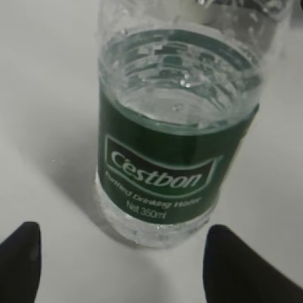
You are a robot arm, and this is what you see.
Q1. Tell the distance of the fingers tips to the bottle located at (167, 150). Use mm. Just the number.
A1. 34

